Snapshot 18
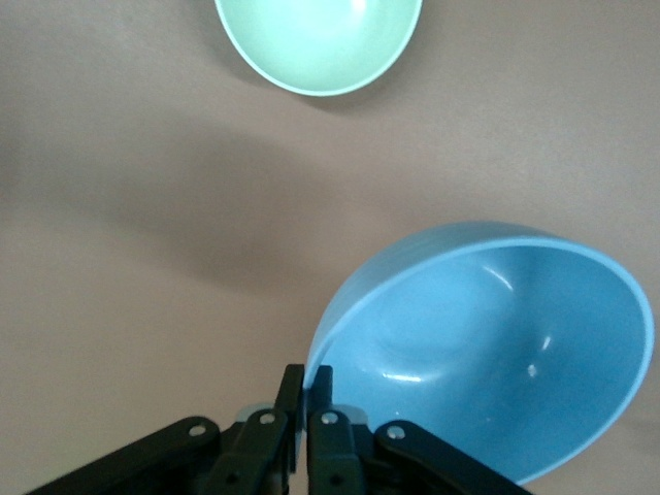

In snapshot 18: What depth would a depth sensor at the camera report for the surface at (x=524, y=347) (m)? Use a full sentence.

The camera depth at the surface at (x=524, y=347) is 0.202 metres.

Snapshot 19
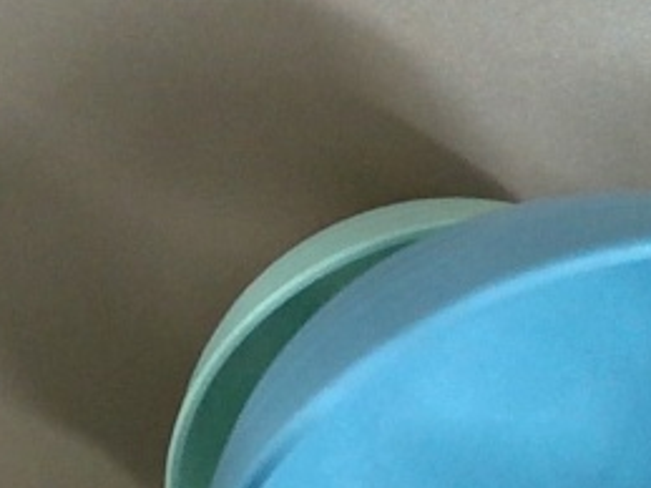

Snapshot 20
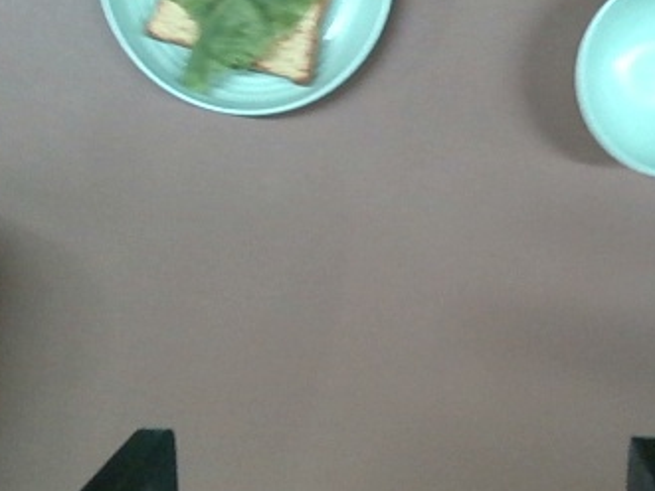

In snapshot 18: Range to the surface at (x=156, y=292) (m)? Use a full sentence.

Seen from the camera, the surface at (x=156, y=292) lies at a depth of 0.375 metres.

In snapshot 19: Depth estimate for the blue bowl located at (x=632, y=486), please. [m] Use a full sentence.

In camera coordinates, the blue bowl located at (x=632, y=486) has a depth of 0.214 metres.

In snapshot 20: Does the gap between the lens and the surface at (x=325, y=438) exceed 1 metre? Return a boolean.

false

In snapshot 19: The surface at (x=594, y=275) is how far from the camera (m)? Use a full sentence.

Relative to the camera, the surface at (x=594, y=275) sits at a depth of 0.189 metres.

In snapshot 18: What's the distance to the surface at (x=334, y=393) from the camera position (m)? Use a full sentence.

The surface at (x=334, y=393) has a depth from the camera of 0.191 metres.

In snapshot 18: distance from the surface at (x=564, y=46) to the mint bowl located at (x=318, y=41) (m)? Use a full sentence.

A string stretched from the surface at (x=564, y=46) to the mint bowl located at (x=318, y=41) would measure 0.205 metres.

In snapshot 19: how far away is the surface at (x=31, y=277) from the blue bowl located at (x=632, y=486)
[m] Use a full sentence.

As the crow flies, the blue bowl located at (x=632, y=486) to the surface at (x=31, y=277) is 0.153 metres.

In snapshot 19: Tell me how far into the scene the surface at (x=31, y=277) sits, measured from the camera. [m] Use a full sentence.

The estimated depth of the surface at (x=31, y=277) from the camera is 0.249 metres.

